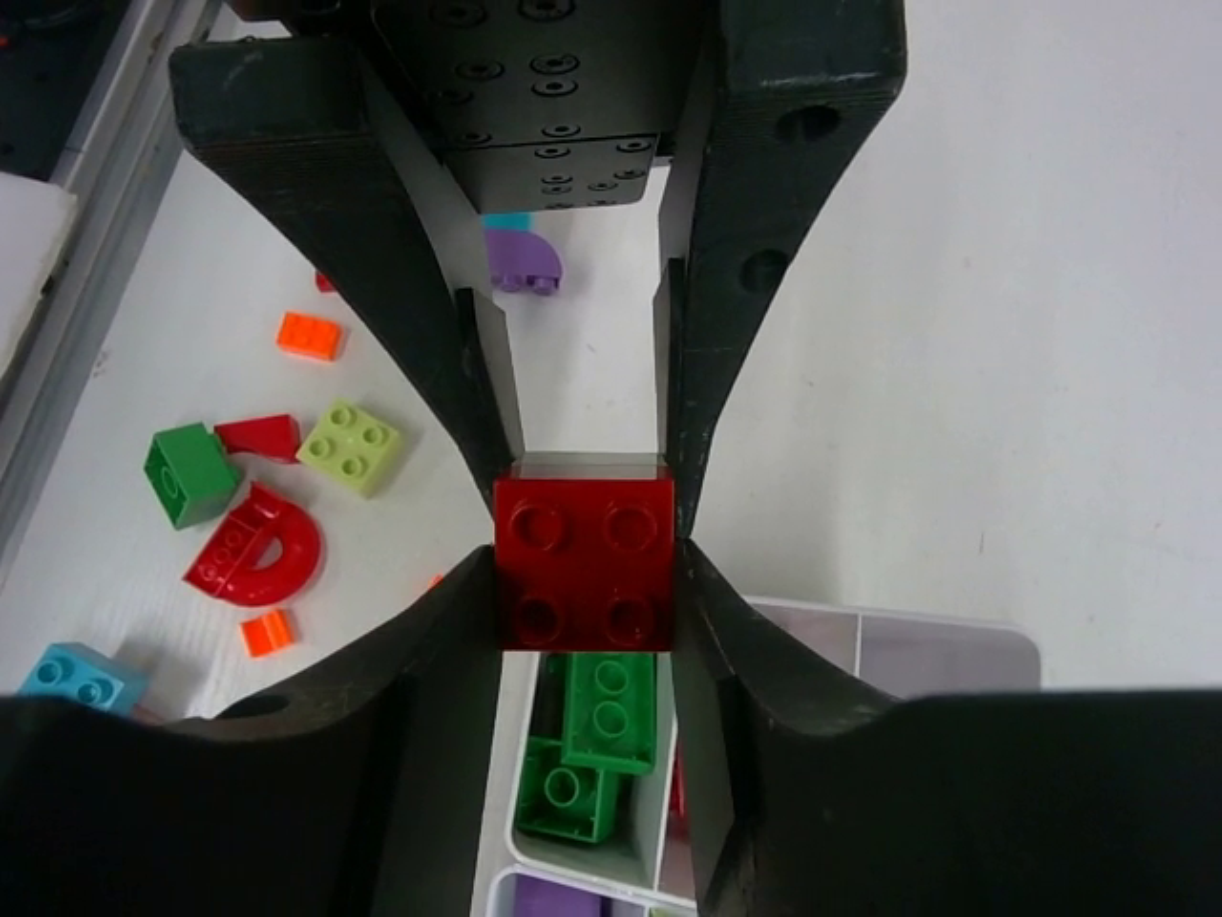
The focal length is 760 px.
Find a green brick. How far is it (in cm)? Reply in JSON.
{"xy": [193, 478], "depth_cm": 29.9}
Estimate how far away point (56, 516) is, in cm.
32.1
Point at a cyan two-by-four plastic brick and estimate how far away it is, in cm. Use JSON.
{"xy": [73, 673], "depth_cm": 27.4}
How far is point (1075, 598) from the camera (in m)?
0.37
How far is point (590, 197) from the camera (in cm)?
16.3
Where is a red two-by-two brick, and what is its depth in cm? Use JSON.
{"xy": [583, 526], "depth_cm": 13.2}
